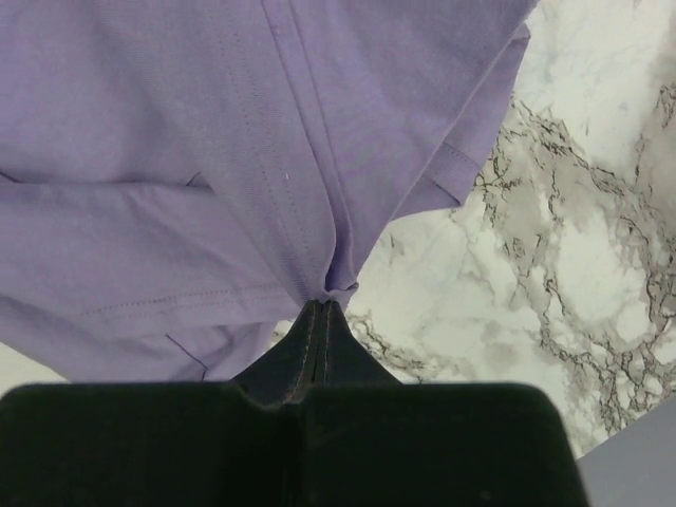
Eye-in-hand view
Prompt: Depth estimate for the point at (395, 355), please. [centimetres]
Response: About 26.4 cm.

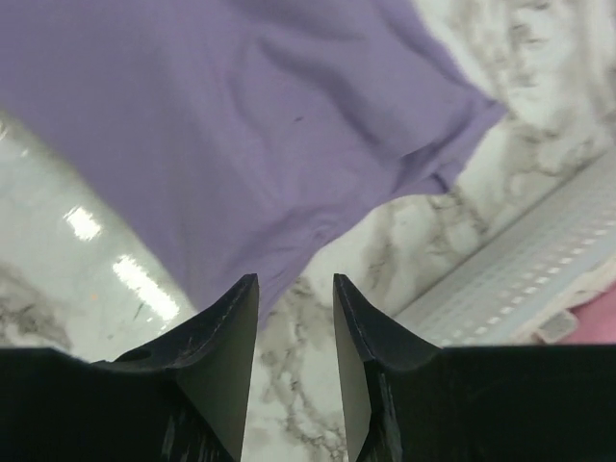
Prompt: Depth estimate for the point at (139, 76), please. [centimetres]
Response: About 21.3 cm.

